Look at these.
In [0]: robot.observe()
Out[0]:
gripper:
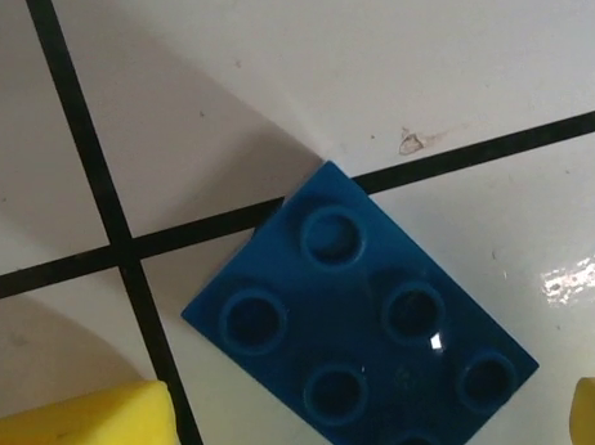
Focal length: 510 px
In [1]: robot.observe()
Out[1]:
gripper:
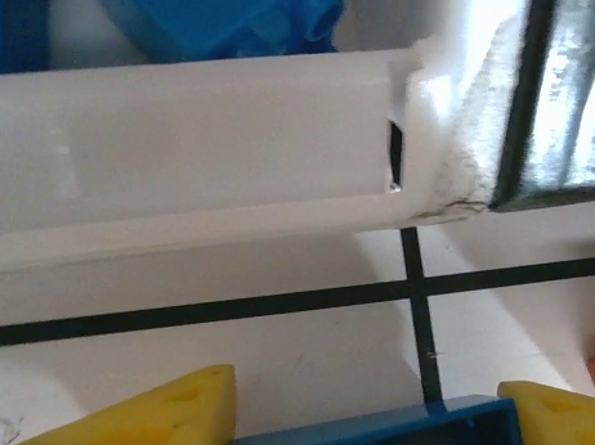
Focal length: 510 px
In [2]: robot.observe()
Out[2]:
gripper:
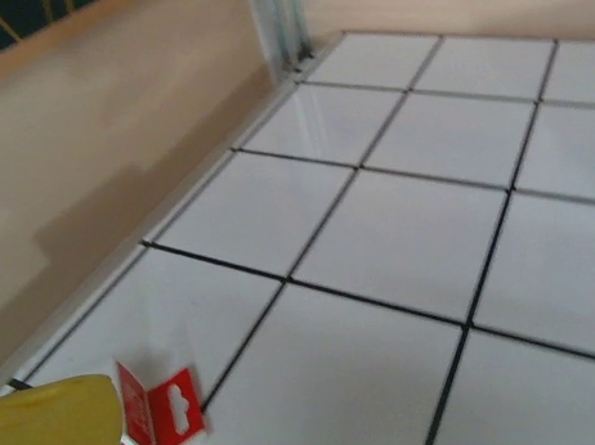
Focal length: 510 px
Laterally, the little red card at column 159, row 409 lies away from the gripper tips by 93 millimetres to the left.
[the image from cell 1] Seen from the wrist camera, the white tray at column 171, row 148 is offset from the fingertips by 25 millimetres to the left.
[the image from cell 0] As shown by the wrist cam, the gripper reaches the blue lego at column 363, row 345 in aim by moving up.
